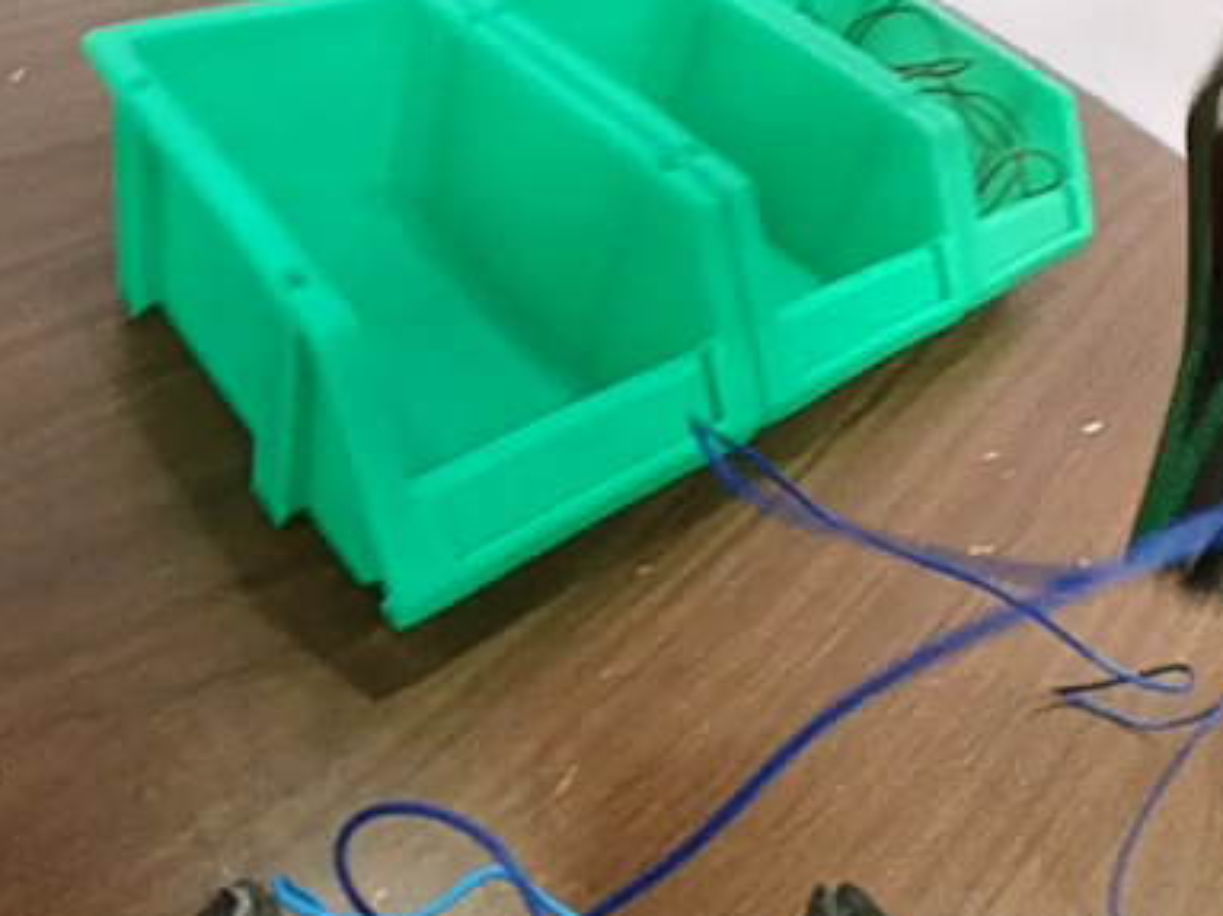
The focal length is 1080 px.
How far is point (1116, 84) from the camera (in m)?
0.683
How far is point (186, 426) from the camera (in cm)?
28.7
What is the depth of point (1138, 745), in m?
0.269
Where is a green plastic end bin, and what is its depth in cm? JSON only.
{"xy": [451, 295], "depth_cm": 34.4}
